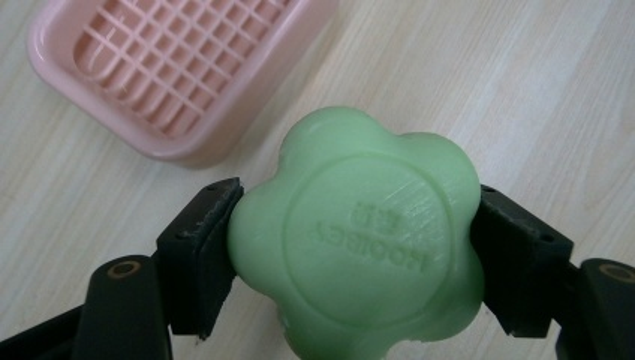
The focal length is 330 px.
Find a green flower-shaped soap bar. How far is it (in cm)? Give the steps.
Location: (349, 230)
Edges: (229, 234), (468, 234)
Apparent size = 468 − 229 = 239 px
Real size ≈ 5.7 cm
Distance = focal length × real size / apparent size = 330 × 5.7 / 239 = 7.9 cm
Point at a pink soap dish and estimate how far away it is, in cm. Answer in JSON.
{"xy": [172, 66], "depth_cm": 14.5}
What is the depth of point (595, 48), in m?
0.16
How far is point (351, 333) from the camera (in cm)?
7.4
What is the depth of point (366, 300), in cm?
7.4
